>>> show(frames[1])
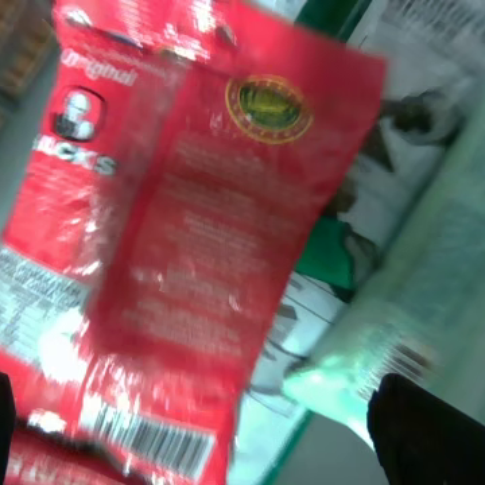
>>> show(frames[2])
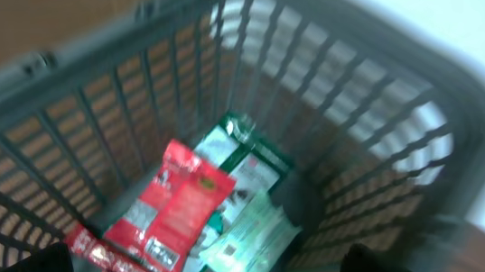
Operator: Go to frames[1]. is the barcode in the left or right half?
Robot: left
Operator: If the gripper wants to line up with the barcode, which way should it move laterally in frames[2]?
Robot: left
